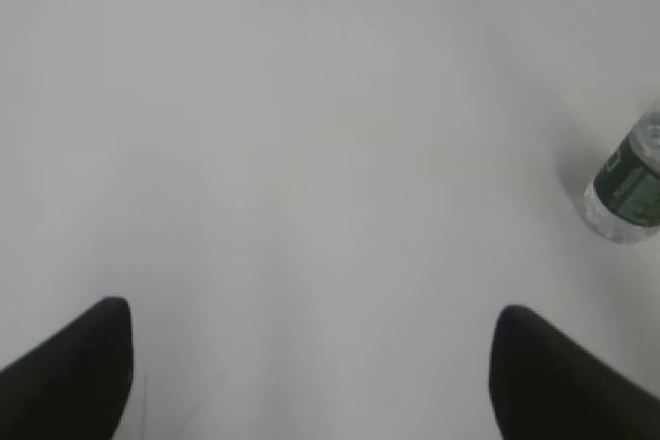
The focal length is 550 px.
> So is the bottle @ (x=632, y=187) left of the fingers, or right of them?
Right, as far as I can tell.
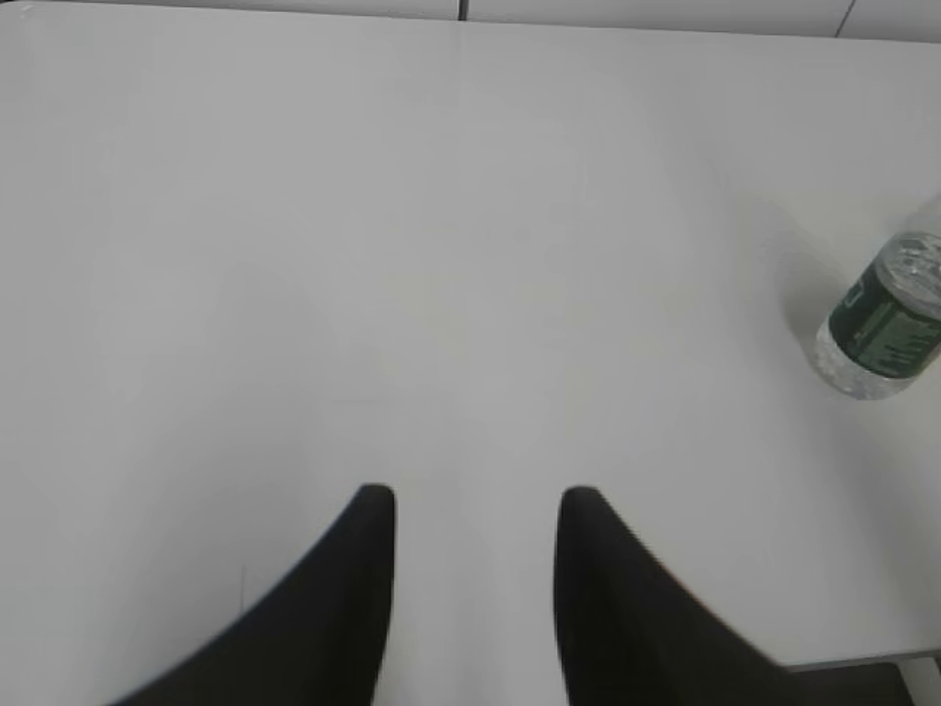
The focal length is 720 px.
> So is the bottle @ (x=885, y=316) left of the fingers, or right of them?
Right, as far as I can tell.
